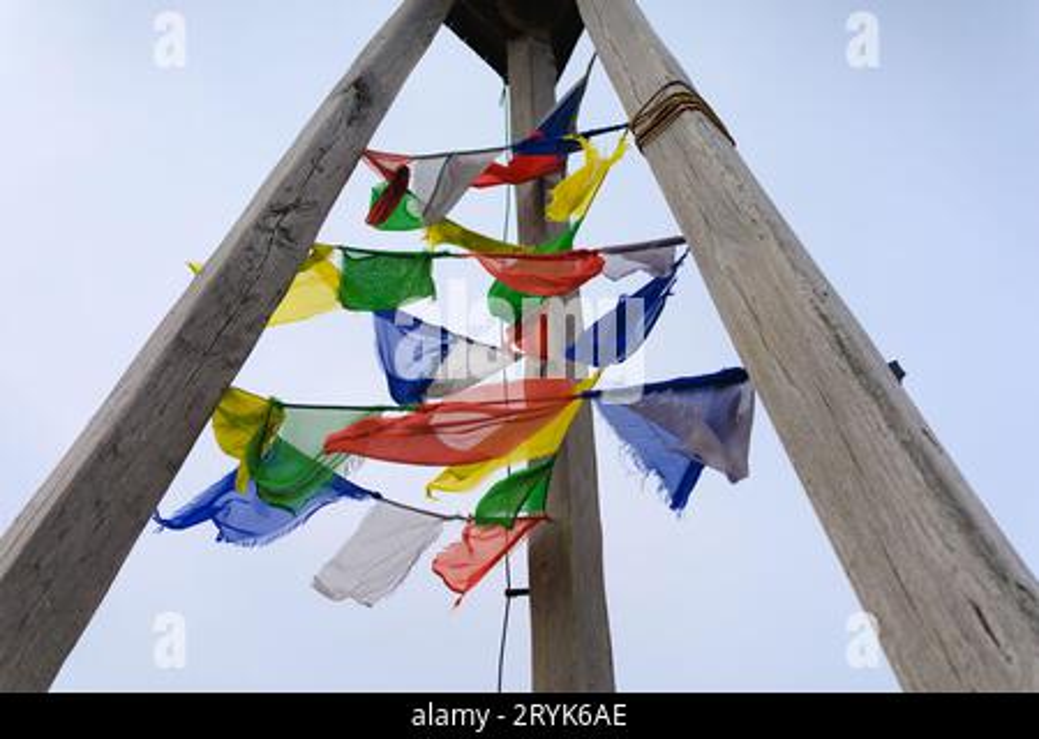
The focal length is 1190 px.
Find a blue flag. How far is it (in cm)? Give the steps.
Location: (255, 511)
Endpoints: (155, 520), (375, 495)
Size in the image = sqrt((375 - 155)**2 + (520 - 495)**2) = 221 px
Real size ~ 37.2 cm
Depth = focal length * real size / size in the image = 1190 * 37.2 / 221 = 200.3 cm
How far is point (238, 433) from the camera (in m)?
1.944
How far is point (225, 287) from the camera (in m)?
1.299
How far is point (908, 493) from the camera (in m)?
1.004
